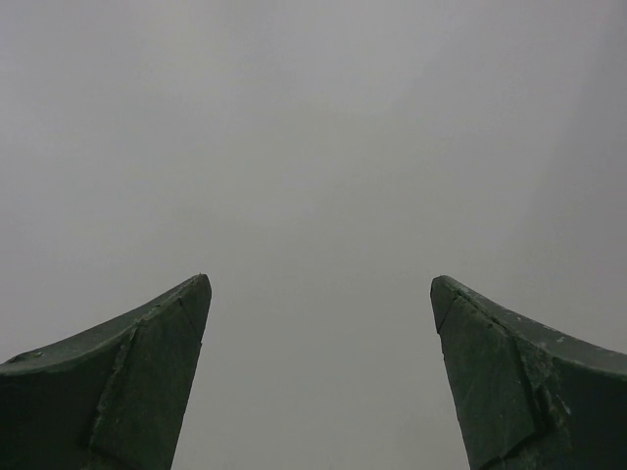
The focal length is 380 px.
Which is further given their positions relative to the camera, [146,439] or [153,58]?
[153,58]

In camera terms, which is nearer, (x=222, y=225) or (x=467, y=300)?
(x=467, y=300)

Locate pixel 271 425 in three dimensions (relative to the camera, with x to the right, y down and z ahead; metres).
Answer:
(-0.045, 0.183, 0.366)

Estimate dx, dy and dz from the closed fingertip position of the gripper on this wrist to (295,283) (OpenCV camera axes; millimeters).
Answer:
(-24, 28, 230)

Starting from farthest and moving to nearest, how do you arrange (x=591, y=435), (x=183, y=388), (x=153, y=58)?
(x=153, y=58)
(x=183, y=388)
(x=591, y=435)

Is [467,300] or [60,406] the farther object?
[467,300]

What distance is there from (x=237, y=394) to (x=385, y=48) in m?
0.39

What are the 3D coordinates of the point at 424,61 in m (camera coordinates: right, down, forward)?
(0.115, -0.189, 0.411)

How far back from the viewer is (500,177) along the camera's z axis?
15.81 inches

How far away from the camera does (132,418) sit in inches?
3.55

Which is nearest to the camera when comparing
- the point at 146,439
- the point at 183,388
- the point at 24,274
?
the point at 146,439

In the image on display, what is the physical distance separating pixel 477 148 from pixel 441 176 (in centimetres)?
5.1

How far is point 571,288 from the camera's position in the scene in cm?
39.4

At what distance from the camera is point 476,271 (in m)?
0.39

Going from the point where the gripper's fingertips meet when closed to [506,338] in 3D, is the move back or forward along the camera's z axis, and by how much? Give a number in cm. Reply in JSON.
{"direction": "back", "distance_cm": 6.0}

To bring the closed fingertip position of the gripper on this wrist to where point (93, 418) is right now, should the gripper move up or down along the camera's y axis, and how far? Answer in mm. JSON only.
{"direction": "down", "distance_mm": 17}

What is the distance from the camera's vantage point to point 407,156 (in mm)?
399

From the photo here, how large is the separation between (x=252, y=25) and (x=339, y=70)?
4.11 inches

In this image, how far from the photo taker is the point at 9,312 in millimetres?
356

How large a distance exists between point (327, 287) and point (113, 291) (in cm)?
20.7

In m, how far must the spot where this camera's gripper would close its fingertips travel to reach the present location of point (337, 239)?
0.24

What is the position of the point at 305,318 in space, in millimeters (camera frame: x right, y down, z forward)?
(-13, 82, 377)

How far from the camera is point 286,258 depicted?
0.38 meters

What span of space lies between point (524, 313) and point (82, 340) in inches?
16.00

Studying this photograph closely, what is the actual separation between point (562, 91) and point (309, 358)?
0.40 m

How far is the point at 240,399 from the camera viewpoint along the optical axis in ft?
1.20

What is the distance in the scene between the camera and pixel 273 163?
0.39 m
